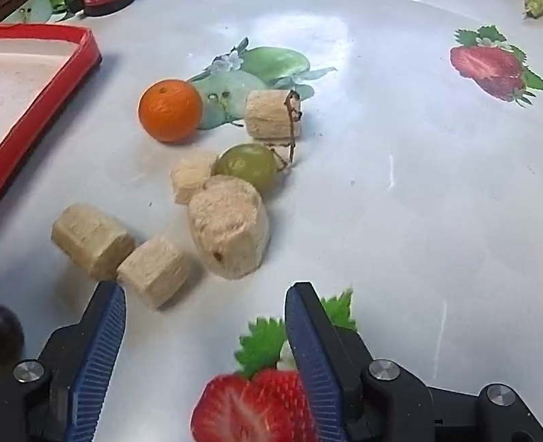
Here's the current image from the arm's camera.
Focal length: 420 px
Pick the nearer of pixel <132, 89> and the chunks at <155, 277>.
The chunks at <155, 277> is closer.
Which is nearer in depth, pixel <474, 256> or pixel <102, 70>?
It looks like pixel <474, 256> is nearer.
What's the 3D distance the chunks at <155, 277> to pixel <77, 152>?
roughly 120 millimeters
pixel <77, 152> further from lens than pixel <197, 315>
Yes.
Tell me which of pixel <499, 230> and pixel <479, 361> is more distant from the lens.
Pixel <499, 230> is the farther one.
